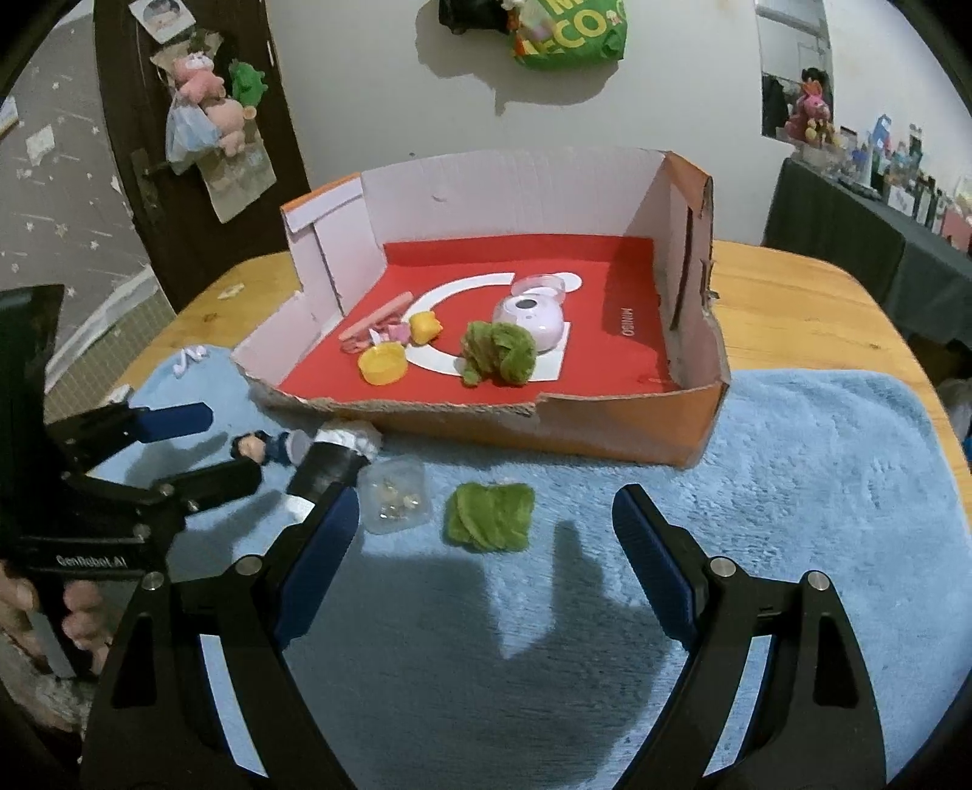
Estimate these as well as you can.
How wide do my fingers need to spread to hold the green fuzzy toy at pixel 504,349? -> 4.1 cm
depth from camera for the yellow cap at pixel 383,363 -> 22.7 cm
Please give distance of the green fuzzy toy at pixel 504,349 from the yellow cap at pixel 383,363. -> 7.9 cm
